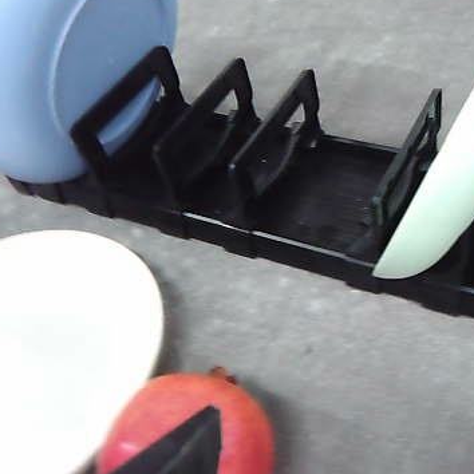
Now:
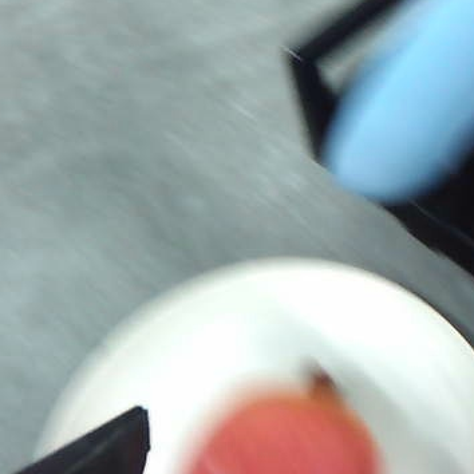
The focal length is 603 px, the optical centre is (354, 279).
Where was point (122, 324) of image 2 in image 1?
out of view
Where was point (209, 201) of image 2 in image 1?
out of view
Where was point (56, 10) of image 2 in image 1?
out of view
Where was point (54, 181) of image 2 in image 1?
out of view
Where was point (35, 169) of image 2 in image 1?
out of view
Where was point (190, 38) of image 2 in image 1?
out of view
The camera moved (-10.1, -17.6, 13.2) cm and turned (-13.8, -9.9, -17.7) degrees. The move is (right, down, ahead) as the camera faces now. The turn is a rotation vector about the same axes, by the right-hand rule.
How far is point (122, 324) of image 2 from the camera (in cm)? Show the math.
Match in image 1: out of view, so can't triangulate
Estimated depth ≈ 31.6 cm
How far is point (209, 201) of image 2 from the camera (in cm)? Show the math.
Match in image 1: out of view, so can't triangulate
Estimated depth ≈ 34.2 cm
